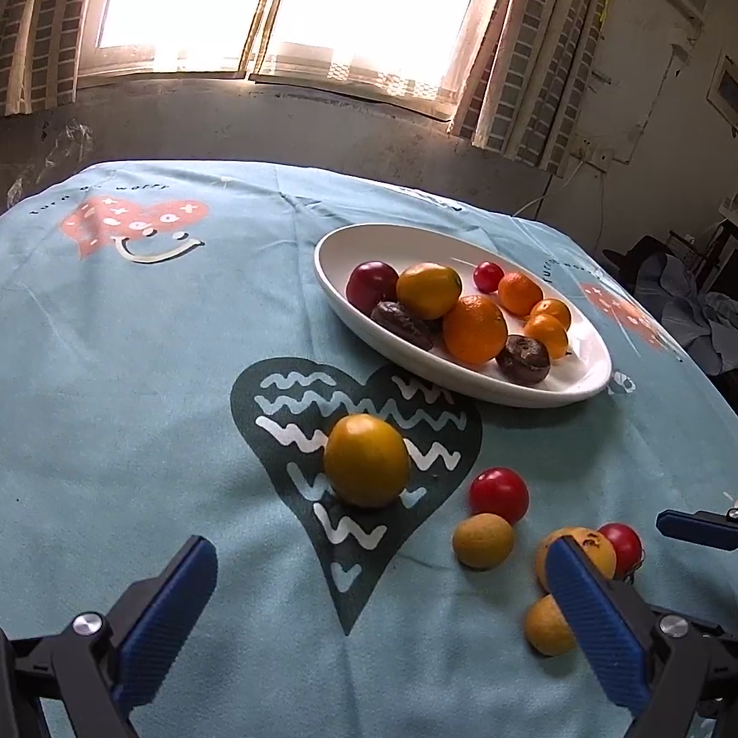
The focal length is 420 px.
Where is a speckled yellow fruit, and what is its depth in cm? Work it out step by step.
Position in the image: (482, 539)
Opposite edges: (456, 555), (512, 527)
Size in the image = sqrt((512 - 456)^2 + (555 - 527)^2) = 63 px
Physical size ≈ 2.8 cm
Depth = focal length * physical size / size in the image = 420 * 2.8 / 63 = 18.7 cm
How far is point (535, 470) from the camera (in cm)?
23.4
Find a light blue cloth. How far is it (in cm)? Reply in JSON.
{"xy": [40, 433], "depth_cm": 15.1}
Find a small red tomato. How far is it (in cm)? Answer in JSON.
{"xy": [501, 493], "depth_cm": 18.9}
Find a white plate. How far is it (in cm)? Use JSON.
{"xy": [575, 378], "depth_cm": 30.1}
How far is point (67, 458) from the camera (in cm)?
15.0
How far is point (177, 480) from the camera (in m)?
0.164
